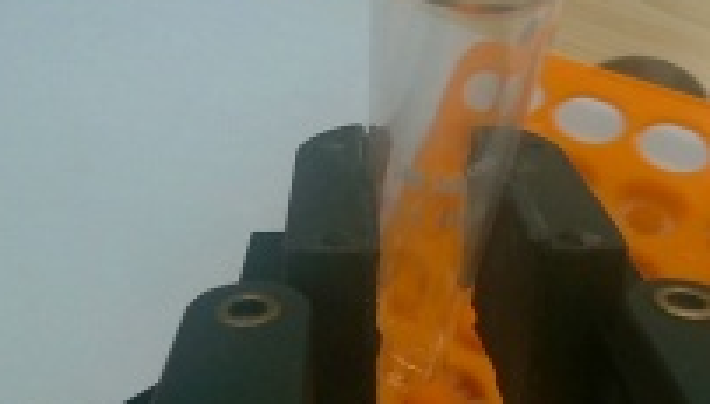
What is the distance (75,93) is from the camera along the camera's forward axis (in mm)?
288

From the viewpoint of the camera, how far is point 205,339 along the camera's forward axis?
6.9 cm

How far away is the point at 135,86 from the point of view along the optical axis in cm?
28.9

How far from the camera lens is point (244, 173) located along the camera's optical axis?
25.9 centimetres

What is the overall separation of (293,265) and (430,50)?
1.02 inches

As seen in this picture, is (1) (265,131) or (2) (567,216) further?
(1) (265,131)

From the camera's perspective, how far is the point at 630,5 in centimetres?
33.8

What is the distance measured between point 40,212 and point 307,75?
0.11 meters

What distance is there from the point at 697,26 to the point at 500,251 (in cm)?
28.6

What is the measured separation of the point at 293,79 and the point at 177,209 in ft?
0.23

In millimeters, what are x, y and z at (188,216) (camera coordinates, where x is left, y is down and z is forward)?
(54, 5, 249)

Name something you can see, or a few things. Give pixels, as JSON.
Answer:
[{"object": "clear tube", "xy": [458, 96]}]

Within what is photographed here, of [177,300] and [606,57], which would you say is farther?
[606,57]

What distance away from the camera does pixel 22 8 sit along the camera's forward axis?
0.32 meters

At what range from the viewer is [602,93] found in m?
0.21

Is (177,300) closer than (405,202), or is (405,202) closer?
(405,202)

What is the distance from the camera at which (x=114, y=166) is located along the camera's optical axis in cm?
26.4

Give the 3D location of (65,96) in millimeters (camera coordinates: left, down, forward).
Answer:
(108, -39, 287)
